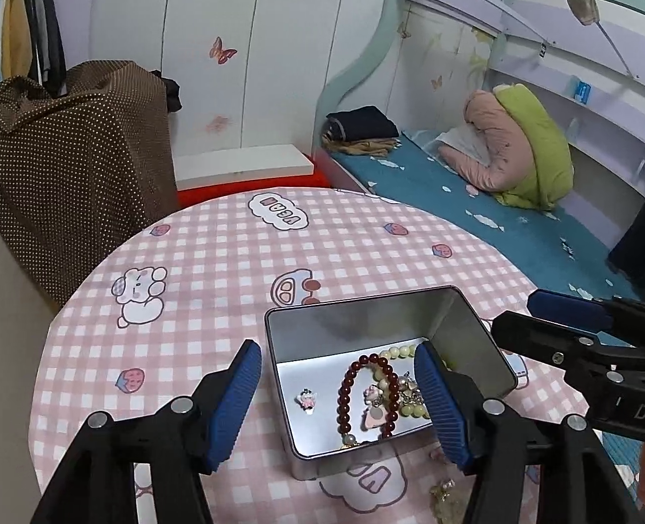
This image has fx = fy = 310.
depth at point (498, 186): 46.9 inches
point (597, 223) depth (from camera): 45.0 inches
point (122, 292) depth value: 10.2 inches
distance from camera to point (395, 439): 5.1 inches
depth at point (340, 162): 51.5 inches
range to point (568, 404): 7.9 inches
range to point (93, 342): 8.3 inches
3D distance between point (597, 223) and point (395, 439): 70.5 inches
